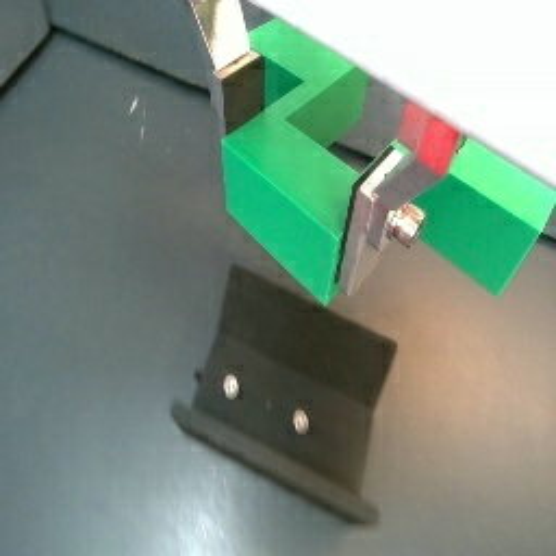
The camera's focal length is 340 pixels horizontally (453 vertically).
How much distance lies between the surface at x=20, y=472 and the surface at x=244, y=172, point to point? Close to 20.6 cm.
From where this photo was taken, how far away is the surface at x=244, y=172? Depth: 14.9 cm.
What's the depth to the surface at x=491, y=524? 22.4 cm from the camera.
